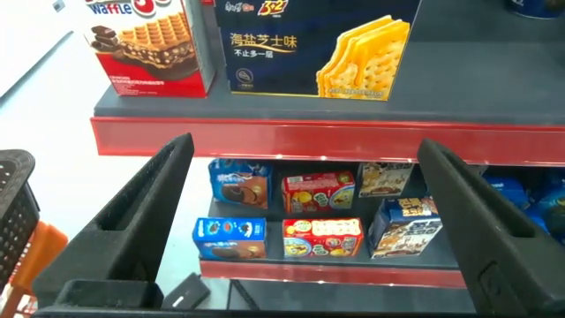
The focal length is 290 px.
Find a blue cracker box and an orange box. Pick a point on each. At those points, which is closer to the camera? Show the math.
Blue cracker box: pixel (228, 238), depth ≈ 51.7 cm
Orange box: pixel (316, 191), depth ≈ 57.6 cm
Depths: 51.7 < 57.6
Answer: blue cracker box
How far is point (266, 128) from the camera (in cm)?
28.4
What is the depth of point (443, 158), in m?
0.11
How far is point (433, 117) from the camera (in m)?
0.28
